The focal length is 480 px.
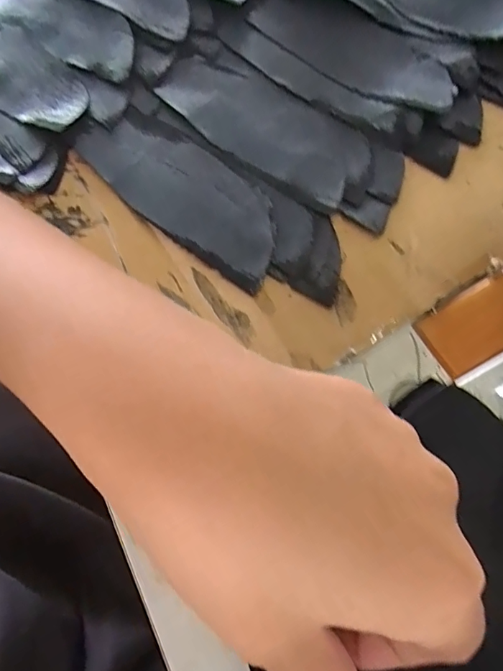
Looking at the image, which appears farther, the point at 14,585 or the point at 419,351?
the point at 14,585

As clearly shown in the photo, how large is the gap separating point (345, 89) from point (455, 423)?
193 mm

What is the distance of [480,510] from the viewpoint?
168mm

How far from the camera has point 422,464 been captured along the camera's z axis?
0.396ft

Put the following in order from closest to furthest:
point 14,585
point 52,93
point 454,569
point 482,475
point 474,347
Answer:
1. point 454,569
2. point 482,475
3. point 474,347
4. point 52,93
5. point 14,585

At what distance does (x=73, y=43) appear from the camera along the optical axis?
287mm

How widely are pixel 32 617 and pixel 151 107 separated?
12.31 inches

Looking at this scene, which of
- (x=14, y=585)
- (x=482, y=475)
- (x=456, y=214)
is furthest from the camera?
(x=14, y=585)

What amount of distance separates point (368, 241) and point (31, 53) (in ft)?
0.75

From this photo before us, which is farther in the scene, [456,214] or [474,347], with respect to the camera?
[456,214]

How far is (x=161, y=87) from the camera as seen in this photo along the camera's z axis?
0.884 feet

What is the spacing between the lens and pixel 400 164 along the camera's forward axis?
0.25 metres

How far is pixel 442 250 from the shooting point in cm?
22.7

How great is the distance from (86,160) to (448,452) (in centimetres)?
22.3

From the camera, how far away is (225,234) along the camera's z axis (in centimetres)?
23.1

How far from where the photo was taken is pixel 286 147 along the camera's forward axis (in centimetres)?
25.0

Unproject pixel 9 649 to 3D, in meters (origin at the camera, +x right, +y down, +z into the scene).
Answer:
(-0.139, 0.180, 0.278)

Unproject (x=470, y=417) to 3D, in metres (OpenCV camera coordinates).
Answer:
(0.081, 0.030, 0.178)

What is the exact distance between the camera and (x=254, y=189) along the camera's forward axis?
0.793ft

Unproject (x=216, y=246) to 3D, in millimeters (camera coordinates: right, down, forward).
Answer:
(-17, -42, 229)

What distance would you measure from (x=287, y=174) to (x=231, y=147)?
0.04 metres

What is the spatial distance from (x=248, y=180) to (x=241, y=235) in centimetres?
3.4

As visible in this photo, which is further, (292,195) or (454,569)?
(292,195)
